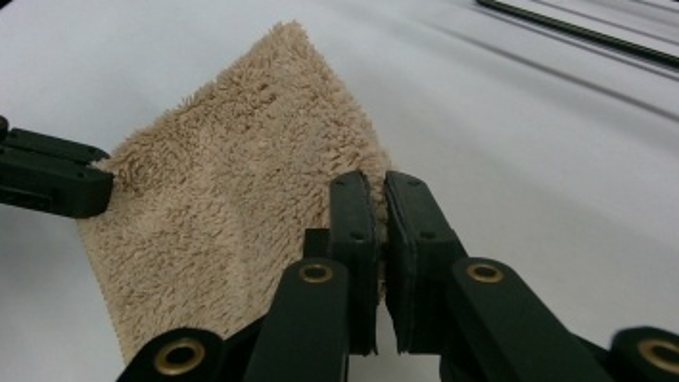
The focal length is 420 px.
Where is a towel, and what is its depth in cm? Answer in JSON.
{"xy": [219, 198], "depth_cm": 16.8}
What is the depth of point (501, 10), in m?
0.22
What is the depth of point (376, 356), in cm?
15.8
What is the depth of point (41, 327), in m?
0.20
